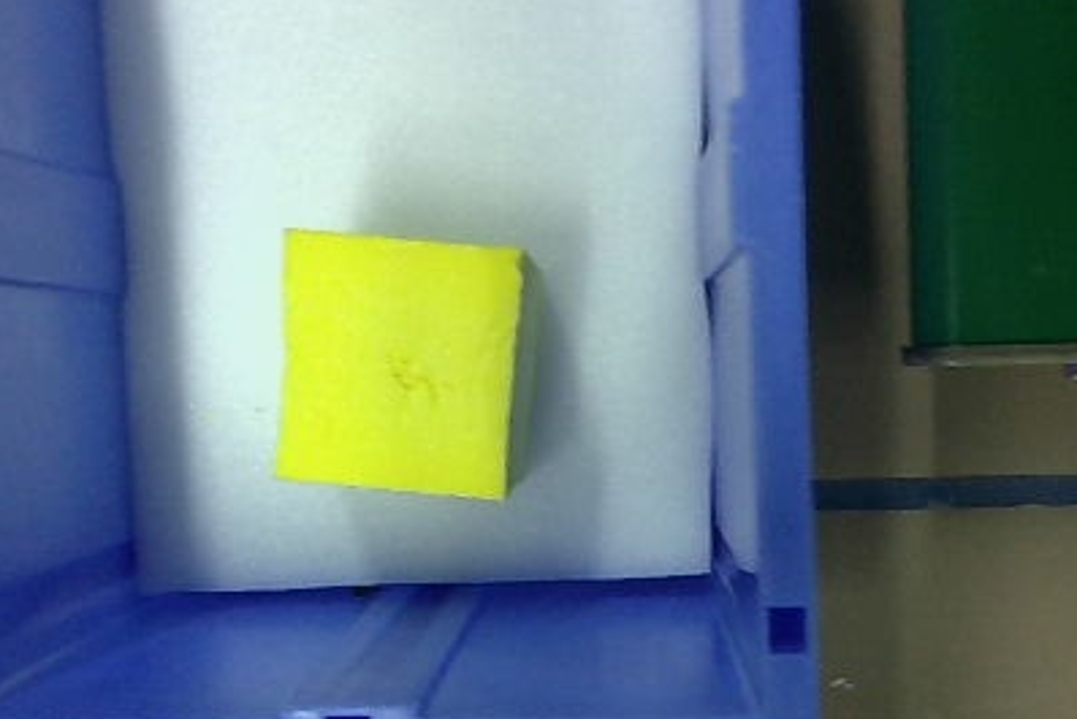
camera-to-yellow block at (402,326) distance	31.6 cm.
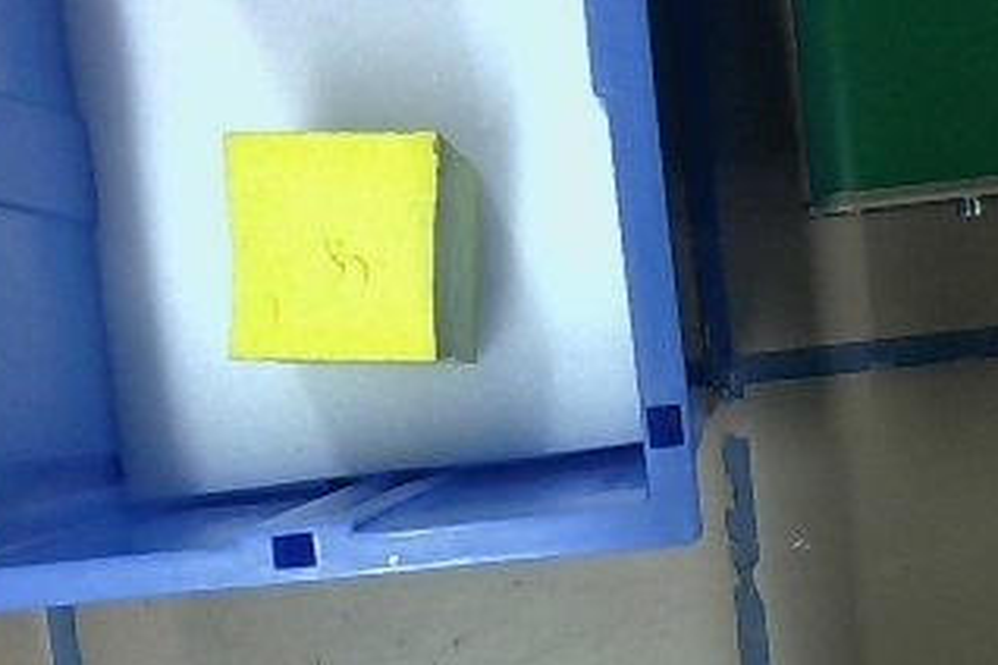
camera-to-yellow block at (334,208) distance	40.6 cm.
